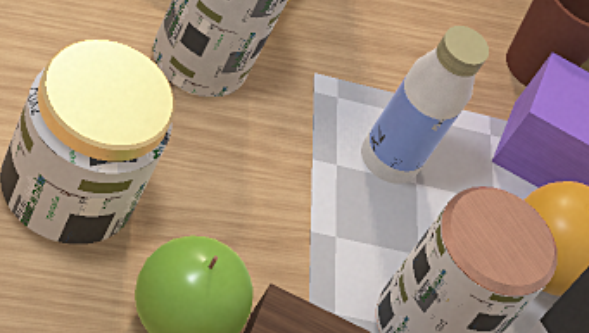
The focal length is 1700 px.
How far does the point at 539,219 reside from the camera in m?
1.00

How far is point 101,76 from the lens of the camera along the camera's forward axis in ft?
3.15

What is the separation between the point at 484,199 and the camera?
1.00 m

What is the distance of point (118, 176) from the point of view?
0.96 meters

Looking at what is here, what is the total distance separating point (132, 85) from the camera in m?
0.96

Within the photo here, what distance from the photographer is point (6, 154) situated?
1012 millimetres

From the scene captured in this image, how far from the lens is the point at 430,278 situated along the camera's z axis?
3.252ft
